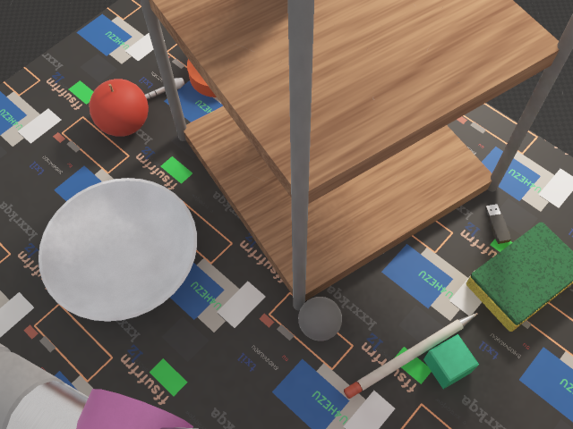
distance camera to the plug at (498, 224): 64.5 cm
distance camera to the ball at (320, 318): 56.9 cm
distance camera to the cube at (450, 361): 55.7 cm
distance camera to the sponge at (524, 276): 59.8 cm
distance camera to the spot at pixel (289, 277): 61.0 cm
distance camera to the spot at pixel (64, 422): 38.3 cm
